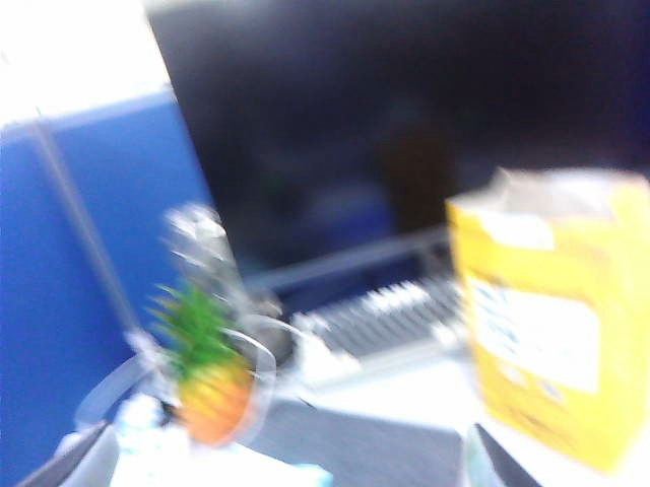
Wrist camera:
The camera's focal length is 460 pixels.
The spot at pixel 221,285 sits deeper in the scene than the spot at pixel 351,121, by 0.093 metres.
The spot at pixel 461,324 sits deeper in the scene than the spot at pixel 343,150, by 0.098 metres.
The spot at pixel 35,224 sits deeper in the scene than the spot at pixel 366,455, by 0.104 metres.
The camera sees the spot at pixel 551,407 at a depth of 0.455 metres.
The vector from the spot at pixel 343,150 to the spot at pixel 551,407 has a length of 0.359 metres.
